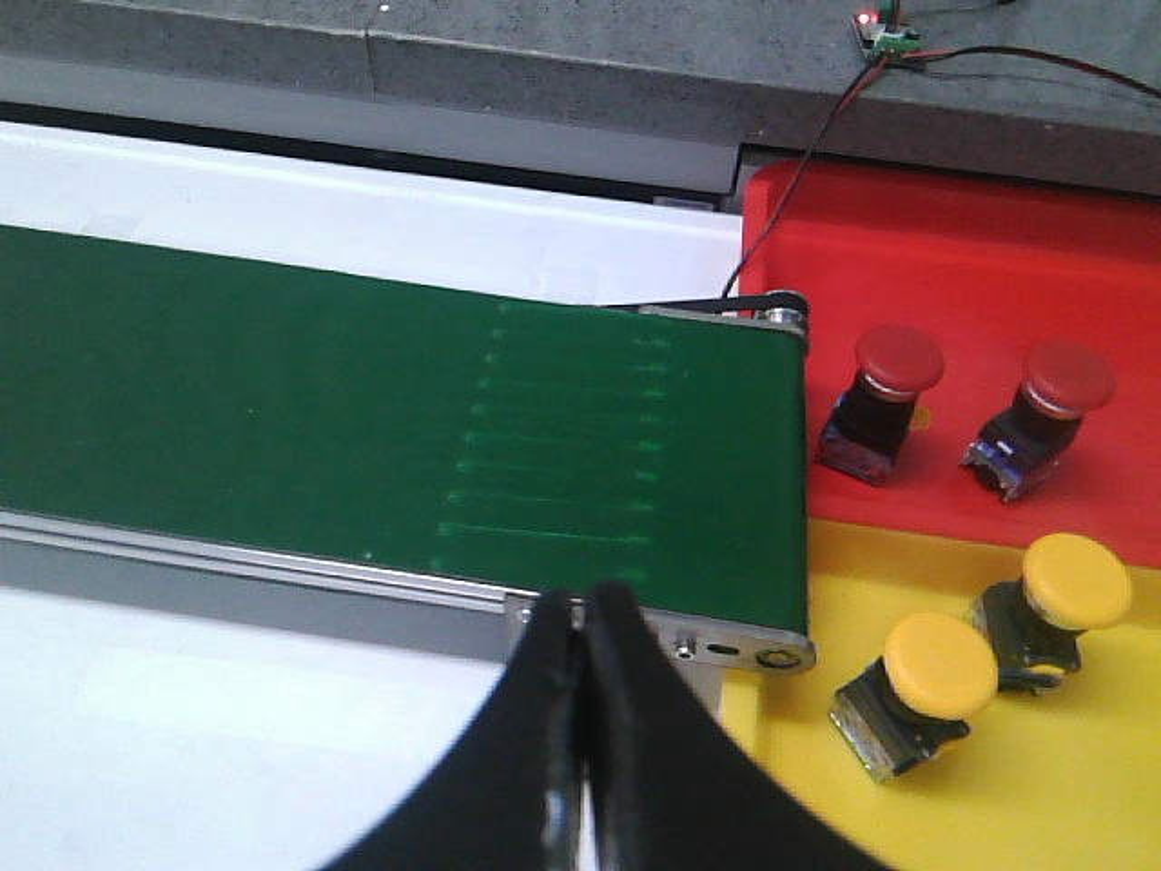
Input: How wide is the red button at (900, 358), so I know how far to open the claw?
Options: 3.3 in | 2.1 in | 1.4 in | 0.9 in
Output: 1.4 in
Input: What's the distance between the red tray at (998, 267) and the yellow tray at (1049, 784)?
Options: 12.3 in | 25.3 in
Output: 12.3 in
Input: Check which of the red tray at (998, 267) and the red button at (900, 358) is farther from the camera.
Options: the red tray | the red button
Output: the red tray
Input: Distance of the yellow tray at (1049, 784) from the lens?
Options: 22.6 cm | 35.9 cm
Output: 35.9 cm
